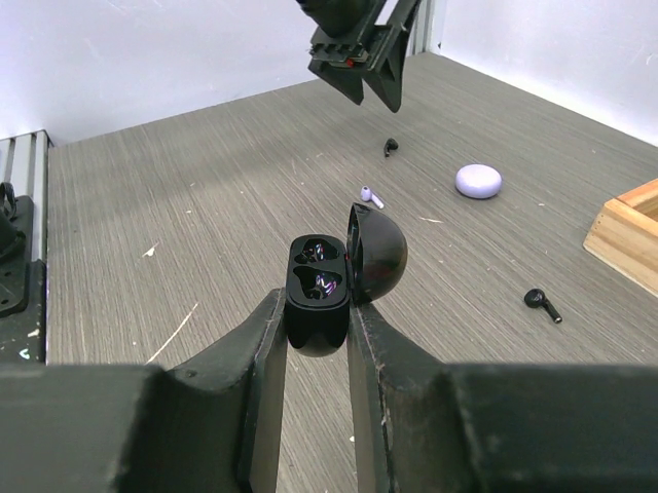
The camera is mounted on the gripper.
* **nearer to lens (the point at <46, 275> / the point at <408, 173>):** the point at <46, 275>
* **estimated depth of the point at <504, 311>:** 33.2 centimeters
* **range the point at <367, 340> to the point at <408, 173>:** 42.0 centimeters
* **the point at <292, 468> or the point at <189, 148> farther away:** the point at <189, 148>
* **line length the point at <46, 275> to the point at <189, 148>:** 25.5 centimeters
